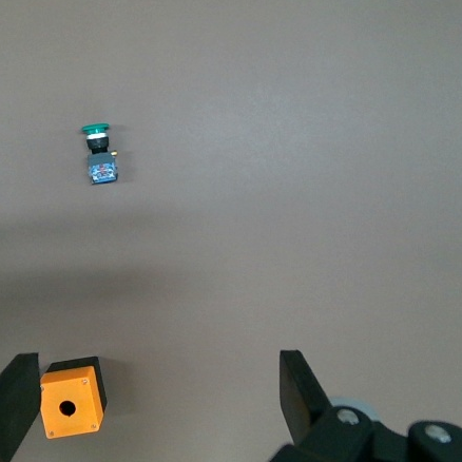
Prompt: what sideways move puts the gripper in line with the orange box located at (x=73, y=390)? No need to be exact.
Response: left: 0.14 meters

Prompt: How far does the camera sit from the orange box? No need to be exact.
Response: 0.54 meters

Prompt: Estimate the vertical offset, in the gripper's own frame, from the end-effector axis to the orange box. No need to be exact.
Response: down: 0.22 meters

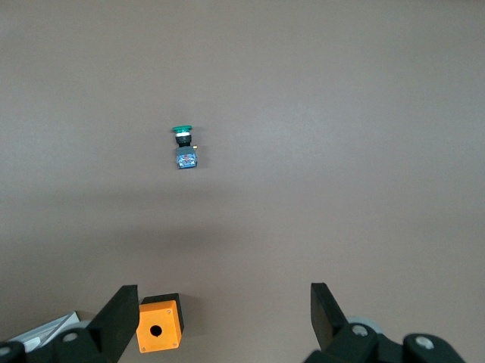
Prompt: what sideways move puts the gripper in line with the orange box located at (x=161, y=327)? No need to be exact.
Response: left: 0.14 meters

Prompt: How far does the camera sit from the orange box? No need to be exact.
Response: 0.54 meters

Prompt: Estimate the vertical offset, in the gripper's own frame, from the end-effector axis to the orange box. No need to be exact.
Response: down: 0.25 meters

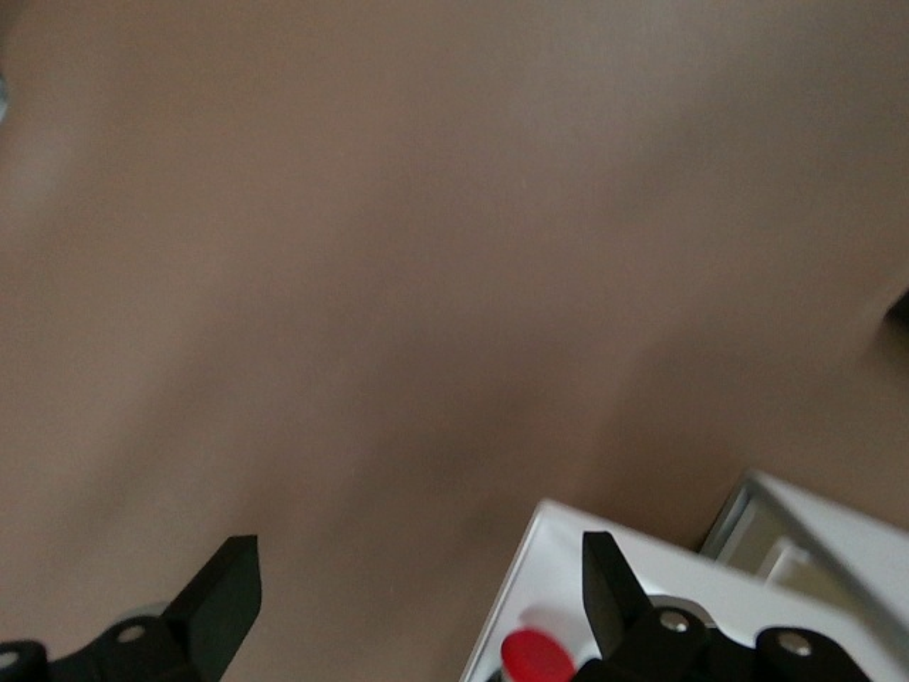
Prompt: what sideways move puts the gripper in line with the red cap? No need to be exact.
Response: right: 0.04 meters

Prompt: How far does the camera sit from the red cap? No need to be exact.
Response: 0.23 meters

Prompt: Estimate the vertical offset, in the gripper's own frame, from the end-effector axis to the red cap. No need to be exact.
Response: down: 0.08 meters

